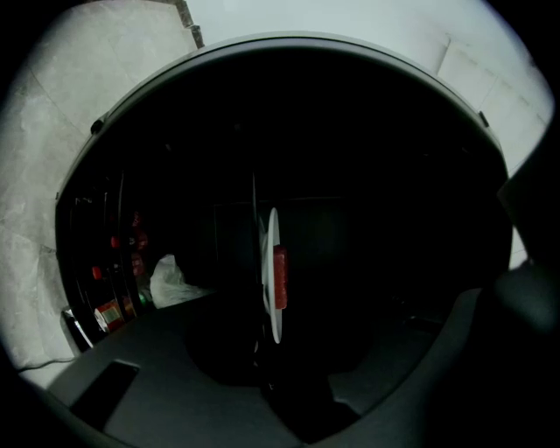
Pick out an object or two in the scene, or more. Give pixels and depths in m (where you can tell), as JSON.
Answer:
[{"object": "white bag", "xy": [171, 282], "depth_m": 0.241}, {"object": "white plate", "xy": [269, 271]}]

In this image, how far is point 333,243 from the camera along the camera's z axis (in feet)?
0.973

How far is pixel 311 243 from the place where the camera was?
30.1cm
